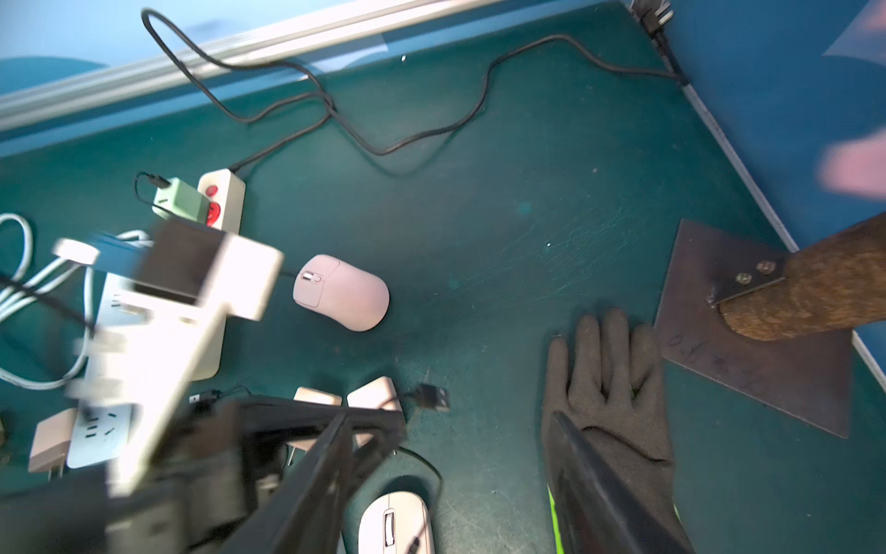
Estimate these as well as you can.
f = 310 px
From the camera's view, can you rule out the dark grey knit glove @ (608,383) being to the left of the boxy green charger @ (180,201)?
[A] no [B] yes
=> [B] yes
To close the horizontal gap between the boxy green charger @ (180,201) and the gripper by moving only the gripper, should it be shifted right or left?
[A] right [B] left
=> [B] left
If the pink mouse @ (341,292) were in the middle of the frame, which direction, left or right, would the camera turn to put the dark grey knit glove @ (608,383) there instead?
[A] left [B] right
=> [B] right
